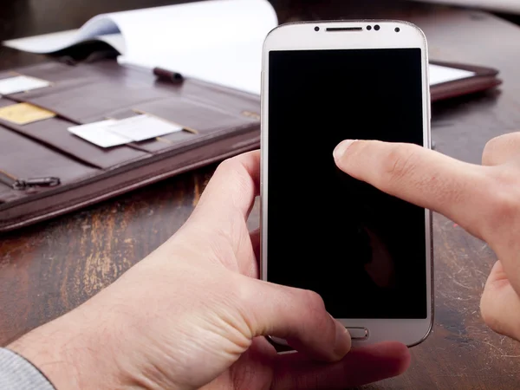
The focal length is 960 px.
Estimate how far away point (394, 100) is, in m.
0.411
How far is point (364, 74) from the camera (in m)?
0.416
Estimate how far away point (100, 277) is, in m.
0.427
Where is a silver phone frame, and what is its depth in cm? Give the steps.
Pixel: (374, 327)
Edges: (325, 22), (390, 340)
Size in pixels = √((390 - 325)² + (340 - 22)²) = 325 px
Physical size ≈ 13.4 cm
Distance from the camera = focal length · physical size / size in pixels = 960 · 13.4 / 325 = 39.6 cm
